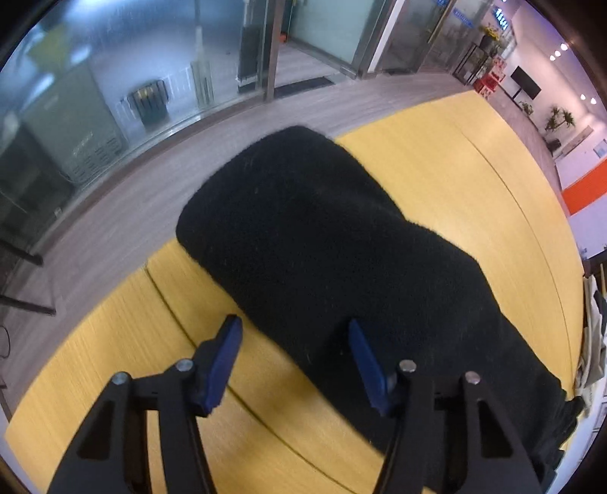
Prompt: In terms of depth, which comes first from the camera: the point at (331, 333) or the point at (205, 394)?
Response: the point at (205, 394)

Prompt: Tell me how far into the scene the point at (437, 310) sits, measured from the camera.
Response: 4.9 in

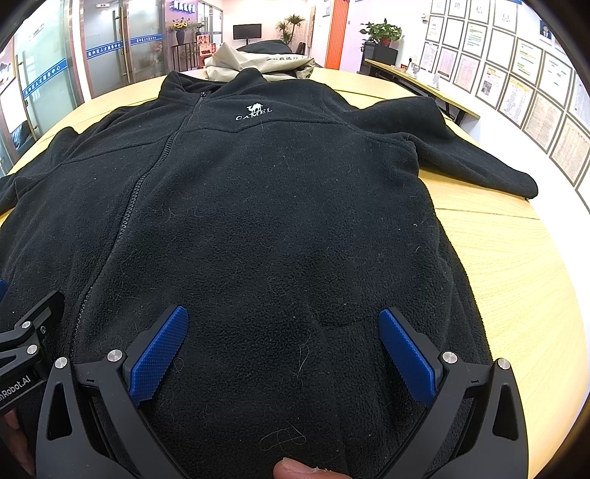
Prompt: In terms of depth, which comes first from the camera: the point at (419, 98) or the point at (242, 161)?
Response: the point at (242, 161)

Prompt: Tell me how far into the scene the point at (337, 186) sits, measured from the camera.
Response: 6.6 in

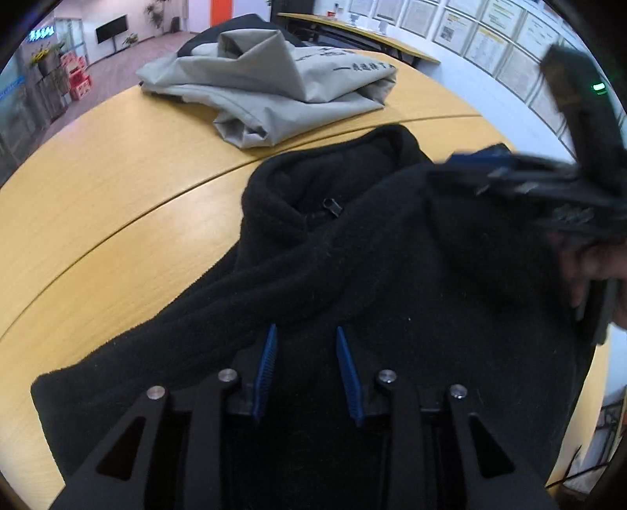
Prompt: In terms of depth, which comes first from the camera: the point at (395, 391) or the point at (167, 454)?
Response: the point at (167, 454)

Prompt: Tell me how far into the scene the point at (214, 401) sits, measured from the camera.
Response: 2.4 in

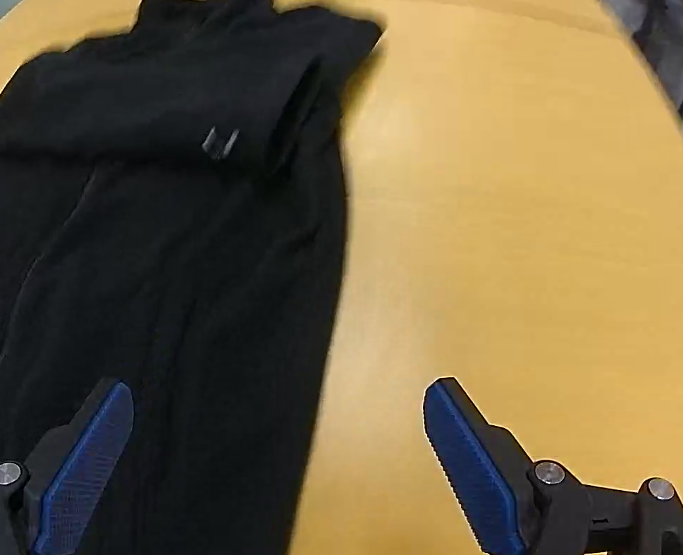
Prompt: In terms of depth, which comes first from the camera: the point at (221, 430) or the point at (391, 132)?
Response: the point at (221, 430)

Prompt: Tell me how far into the scene the point at (505, 288) sits, measured from the camera.
Response: 12.5 in

